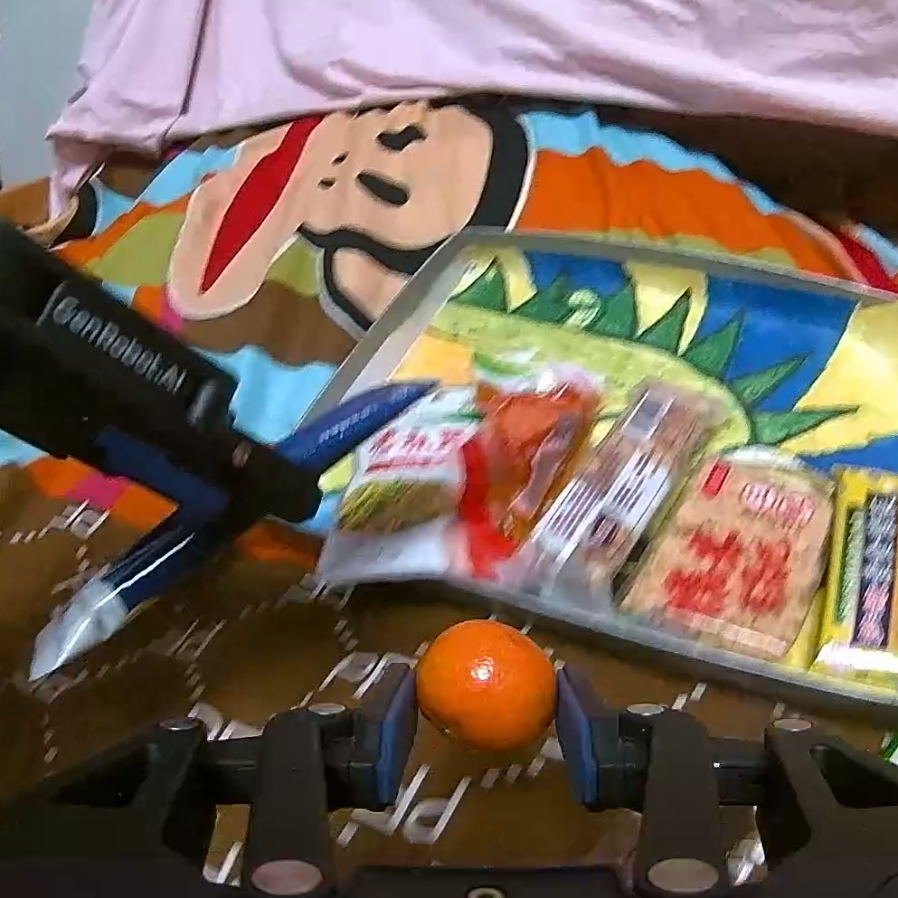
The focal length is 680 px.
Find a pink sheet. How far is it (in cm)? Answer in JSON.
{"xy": [615, 5], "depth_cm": 43.6}
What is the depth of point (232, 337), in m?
0.43
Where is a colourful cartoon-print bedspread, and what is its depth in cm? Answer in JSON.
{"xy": [298, 195], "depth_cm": 50.4}
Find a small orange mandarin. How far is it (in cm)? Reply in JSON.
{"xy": [486, 685], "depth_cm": 13.4}
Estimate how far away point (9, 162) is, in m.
1.06
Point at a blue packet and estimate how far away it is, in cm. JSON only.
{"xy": [118, 593], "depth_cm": 18.9}
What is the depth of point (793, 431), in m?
0.33
